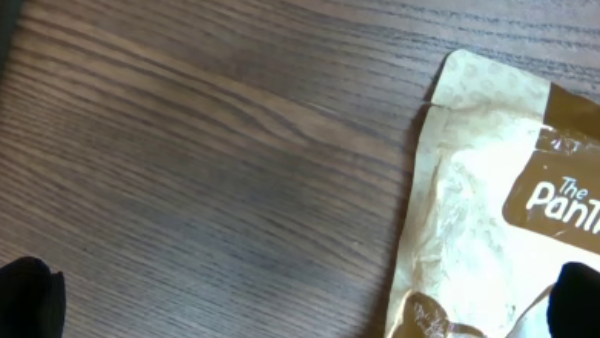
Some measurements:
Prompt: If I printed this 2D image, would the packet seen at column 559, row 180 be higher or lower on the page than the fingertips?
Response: higher

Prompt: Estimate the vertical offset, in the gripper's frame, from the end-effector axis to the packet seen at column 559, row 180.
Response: 0.040 metres down

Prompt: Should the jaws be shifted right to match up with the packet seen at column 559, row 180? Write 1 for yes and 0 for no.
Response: 1

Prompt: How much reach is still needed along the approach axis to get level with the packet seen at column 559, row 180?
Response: roughly 0.097 metres

